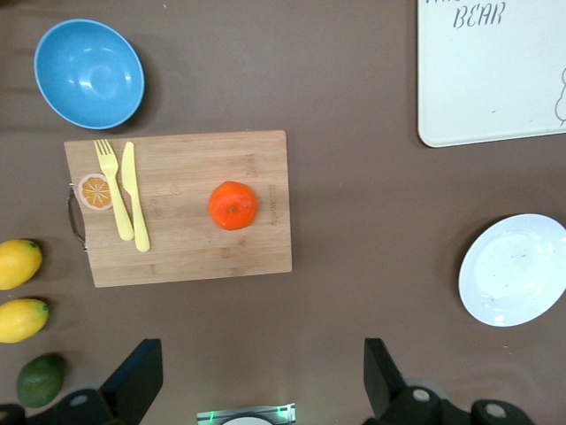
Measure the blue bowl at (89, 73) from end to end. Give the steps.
Real size ≈ 13.3 cm
Edges: (53, 109), (124, 38)
Apparent size = √((124 − 53)² + (109 − 38)²) = 100 px
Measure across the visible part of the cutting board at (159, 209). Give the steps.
Real size ≈ 32.4 cm
Edges: (82, 214), (289, 202)
Apparent size = √((289 − 82)² + (214 − 202)²) = 207 px
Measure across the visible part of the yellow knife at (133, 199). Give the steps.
Real size ≈ 16.7 cm
Edges: (125, 146), (142, 251)
Apparent size = √((142 − 125)² + (251 − 146)²) = 106 px
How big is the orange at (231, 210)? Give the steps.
Real size ≈ 7.2 cm
Edges: (227, 230), (239, 182)
Apparent size = √((239 − 227)² + (230 − 182)²) = 49 px
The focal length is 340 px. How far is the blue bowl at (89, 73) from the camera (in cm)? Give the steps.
Distance = focal length × real size / apparent size = 340 × 13.3 / 100 = 45.2 cm
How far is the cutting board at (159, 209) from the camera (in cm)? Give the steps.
Distance = focal length × real size / apparent size = 340 × 32.4 / 207 = 53.2 cm
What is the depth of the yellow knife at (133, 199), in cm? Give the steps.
Distance = focal length × real size / apparent size = 340 × 16.7 / 106 = 53.6 cm
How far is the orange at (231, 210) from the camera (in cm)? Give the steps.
Distance = focal length × real size / apparent size = 340 × 7.2 / 49 = 50.0 cm
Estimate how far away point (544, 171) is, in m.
0.608
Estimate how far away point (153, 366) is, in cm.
14.2
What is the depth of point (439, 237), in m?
0.621
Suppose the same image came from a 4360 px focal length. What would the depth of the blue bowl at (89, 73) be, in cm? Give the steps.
Distance = focal length × real size / apparent size = 4360 × 13.3 / 100 = 579.9 cm
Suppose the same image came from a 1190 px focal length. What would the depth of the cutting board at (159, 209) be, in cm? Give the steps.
Distance = focal length × real size / apparent size = 1190 × 32.4 / 207 = 186.3 cm
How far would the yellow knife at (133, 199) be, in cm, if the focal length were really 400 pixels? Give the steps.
Distance = focal length × real size / apparent size = 400 × 16.7 / 106 = 63.0 cm
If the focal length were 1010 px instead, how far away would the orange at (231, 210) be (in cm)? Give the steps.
Distance = focal length × real size / apparent size = 1010 × 7.2 / 49 = 148.4 cm
